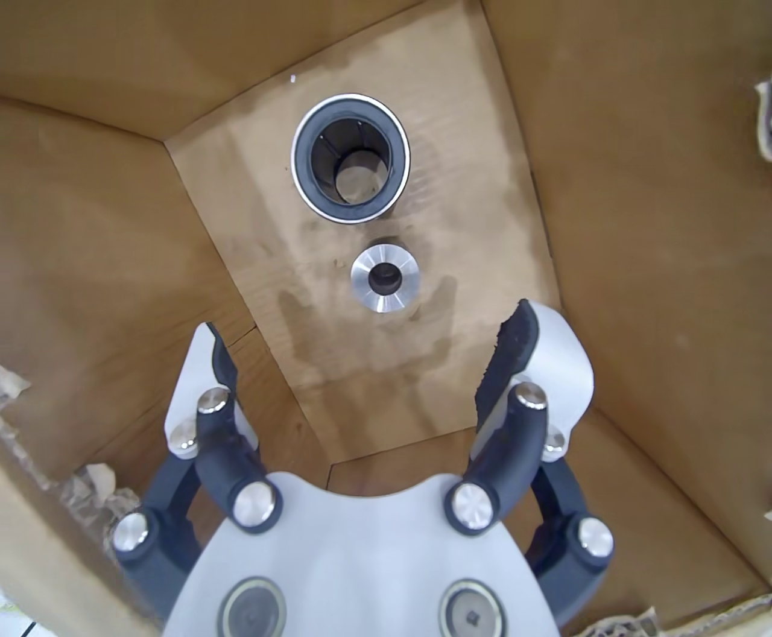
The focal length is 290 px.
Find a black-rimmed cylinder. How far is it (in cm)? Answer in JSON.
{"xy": [351, 157], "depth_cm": 17.9}
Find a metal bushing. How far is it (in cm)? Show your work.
Location: (386, 277)
Edge pixels: (351, 278), (420, 278)
Size in pixels = 420 - 351 = 69 px
Physical size ≈ 3.6 cm
Distance = focal length × physical size / size in pixels = 290 × 3.6 / 69 = 15.1 cm
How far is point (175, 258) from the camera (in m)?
0.16
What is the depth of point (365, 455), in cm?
24.9
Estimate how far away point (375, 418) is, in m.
0.24
